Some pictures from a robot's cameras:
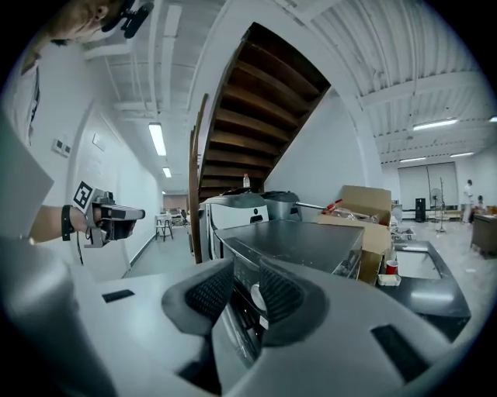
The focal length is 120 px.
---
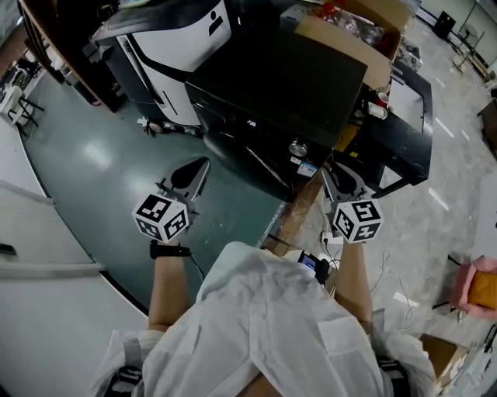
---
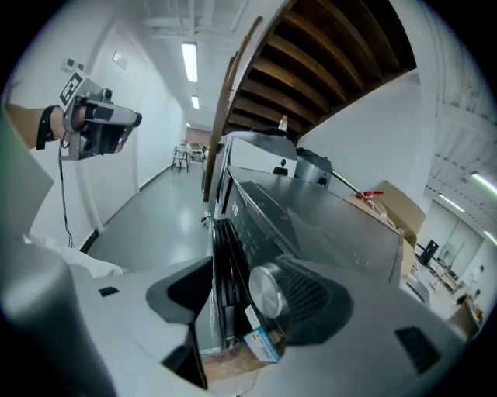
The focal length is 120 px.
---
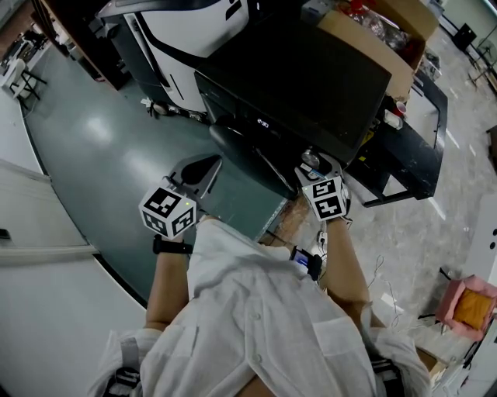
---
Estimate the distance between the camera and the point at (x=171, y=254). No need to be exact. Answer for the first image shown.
7 feet
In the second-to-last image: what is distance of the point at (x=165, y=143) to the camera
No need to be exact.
8 feet
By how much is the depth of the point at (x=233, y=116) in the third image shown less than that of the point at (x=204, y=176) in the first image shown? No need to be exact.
1 foot
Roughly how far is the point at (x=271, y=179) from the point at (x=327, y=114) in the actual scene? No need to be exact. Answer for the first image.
4 feet
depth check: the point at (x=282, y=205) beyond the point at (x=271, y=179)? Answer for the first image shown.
No
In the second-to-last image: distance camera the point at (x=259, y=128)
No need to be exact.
5 feet
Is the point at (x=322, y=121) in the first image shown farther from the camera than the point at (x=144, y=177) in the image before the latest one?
No
